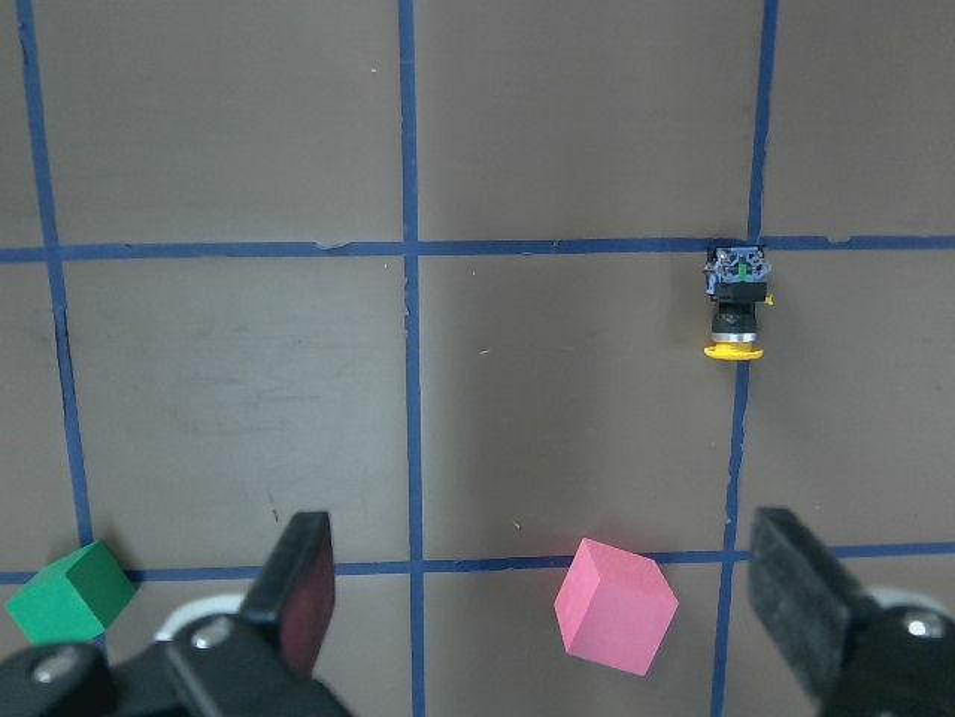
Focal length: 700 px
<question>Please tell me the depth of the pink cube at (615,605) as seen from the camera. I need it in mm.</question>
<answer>466mm</answer>
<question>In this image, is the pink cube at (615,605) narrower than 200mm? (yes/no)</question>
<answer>yes</answer>
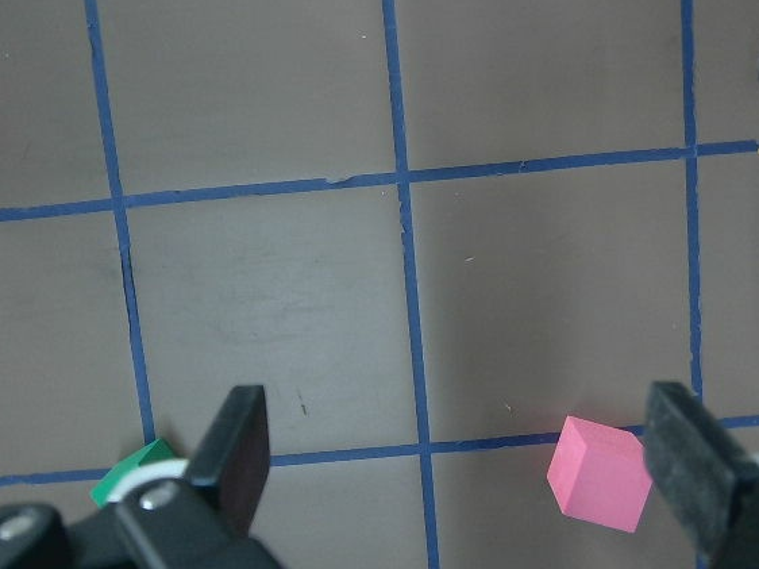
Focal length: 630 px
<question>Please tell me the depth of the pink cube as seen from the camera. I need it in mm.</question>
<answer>484mm</answer>
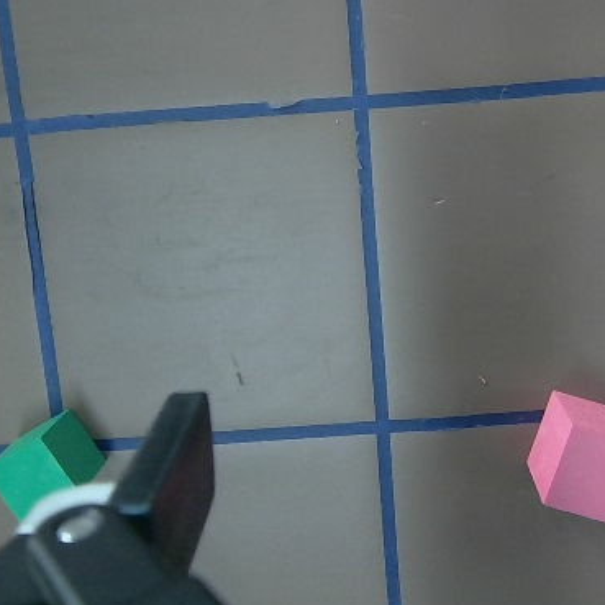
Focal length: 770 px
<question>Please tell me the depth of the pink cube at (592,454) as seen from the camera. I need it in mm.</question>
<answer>495mm</answer>
